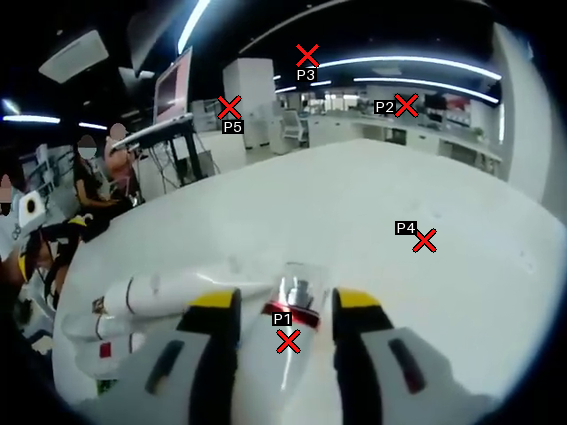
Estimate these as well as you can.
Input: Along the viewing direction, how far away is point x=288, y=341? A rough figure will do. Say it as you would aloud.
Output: eight centimetres
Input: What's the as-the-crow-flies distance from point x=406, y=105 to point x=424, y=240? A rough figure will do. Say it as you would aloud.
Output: four hundred ninety-six centimetres
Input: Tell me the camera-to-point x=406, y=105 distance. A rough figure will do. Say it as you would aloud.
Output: three hundred twenty-eight centimetres
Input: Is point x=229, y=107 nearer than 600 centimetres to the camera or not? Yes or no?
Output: yes
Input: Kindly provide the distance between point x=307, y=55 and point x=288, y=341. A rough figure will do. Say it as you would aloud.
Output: five hundred fourteen centimetres
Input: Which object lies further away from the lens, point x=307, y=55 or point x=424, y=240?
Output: point x=307, y=55
